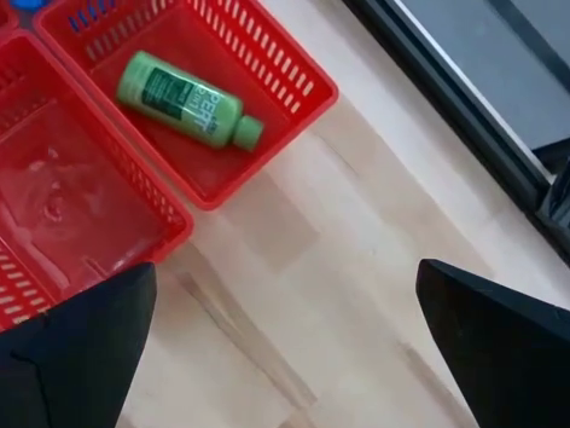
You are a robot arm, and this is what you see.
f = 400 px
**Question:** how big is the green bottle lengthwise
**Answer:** 0.096 metres

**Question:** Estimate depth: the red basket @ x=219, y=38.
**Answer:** 0.288 metres

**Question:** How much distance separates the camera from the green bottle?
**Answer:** 0.253 metres

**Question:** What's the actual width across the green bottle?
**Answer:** 0.036 metres

